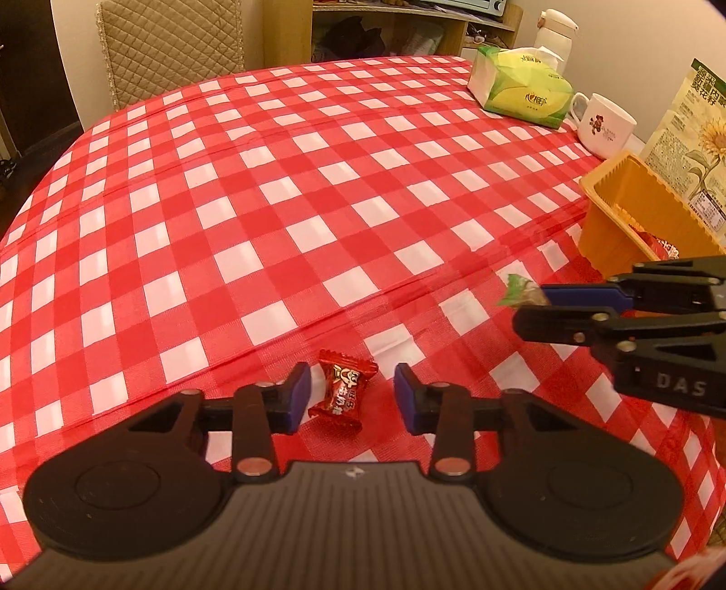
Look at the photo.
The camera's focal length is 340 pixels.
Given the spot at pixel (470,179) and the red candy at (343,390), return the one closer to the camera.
The red candy at (343,390).
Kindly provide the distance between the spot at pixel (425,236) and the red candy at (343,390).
13.7 centimeters.
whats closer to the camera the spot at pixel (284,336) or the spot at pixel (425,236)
The spot at pixel (284,336).
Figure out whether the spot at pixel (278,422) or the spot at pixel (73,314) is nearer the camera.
The spot at pixel (278,422).
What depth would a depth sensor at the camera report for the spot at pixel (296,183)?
27.1 centimeters.
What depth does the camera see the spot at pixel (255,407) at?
8.4 centimeters.
